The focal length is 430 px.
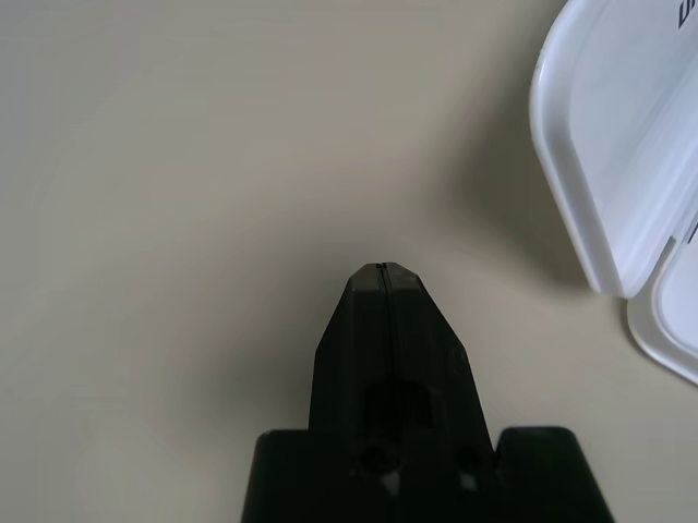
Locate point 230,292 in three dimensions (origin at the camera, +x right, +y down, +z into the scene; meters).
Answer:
(-0.044, 0.011, 0.157)

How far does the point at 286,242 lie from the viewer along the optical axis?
6.35 inches

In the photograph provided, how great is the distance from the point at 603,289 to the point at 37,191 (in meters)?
0.22

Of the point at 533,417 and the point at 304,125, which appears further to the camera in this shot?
the point at 304,125

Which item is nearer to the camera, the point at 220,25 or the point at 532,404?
the point at 532,404

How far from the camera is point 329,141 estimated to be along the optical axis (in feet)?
0.57

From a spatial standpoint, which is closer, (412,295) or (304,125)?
(412,295)

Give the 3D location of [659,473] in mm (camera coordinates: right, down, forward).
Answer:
(91, 62, 125)

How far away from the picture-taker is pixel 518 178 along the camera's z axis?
15.7cm

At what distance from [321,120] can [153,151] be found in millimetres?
73

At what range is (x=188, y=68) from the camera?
193mm

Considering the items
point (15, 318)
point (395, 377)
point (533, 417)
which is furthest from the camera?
point (15, 318)

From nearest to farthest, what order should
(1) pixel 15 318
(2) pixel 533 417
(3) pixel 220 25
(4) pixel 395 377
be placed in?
1. (4) pixel 395 377
2. (2) pixel 533 417
3. (1) pixel 15 318
4. (3) pixel 220 25

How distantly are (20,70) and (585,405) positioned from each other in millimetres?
281

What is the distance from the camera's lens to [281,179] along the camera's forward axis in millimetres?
170

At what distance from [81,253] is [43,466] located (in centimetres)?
7.8

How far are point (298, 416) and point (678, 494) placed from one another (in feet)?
0.38

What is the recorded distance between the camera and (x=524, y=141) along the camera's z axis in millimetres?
162

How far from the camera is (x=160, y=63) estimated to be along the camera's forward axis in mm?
196

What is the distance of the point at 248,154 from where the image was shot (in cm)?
17.5

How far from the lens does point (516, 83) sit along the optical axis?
170 mm

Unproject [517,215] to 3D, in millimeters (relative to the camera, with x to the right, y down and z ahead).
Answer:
(60, -18, 153)

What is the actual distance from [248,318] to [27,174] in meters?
0.12
